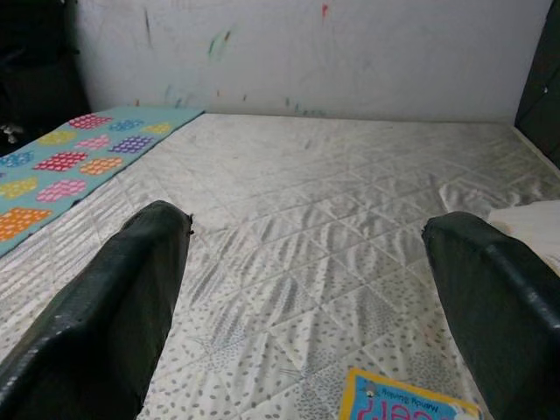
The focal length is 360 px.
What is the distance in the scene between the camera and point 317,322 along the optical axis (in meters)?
0.572

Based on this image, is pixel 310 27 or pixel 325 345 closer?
pixel 325 345

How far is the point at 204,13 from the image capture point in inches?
55.25

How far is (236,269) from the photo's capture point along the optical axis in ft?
2.250

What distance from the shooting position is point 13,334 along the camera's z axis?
1.880ft

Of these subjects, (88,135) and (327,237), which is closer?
(327,237)

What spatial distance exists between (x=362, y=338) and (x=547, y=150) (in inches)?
35.18

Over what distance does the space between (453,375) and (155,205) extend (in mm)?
539

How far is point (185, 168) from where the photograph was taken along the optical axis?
108.9 centimetres

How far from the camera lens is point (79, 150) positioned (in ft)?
4.081

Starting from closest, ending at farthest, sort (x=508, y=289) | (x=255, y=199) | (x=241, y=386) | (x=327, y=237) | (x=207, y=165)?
(x=508, y=289) → (x=241, y=386) → (x=327, y=237) → (x=255, y=199) → (x=207, y=165)

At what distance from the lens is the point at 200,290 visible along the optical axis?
2.102 feet

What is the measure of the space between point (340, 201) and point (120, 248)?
840 mm

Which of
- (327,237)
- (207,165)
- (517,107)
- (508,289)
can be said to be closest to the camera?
(508,289)

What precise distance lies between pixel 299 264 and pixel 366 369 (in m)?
0.239

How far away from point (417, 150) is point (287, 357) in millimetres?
849

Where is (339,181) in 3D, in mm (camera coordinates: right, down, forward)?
(162, -69, 977)

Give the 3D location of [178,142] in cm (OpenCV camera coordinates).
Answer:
(-36.0, -23.1, 128.3)

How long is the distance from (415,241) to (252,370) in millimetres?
430

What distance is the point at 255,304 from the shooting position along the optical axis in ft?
1.992

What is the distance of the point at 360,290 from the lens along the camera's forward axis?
0.631m

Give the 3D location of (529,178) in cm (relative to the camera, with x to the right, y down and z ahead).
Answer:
(66.6, -7.7, 95.4)

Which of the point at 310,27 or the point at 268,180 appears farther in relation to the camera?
the point at 310,27
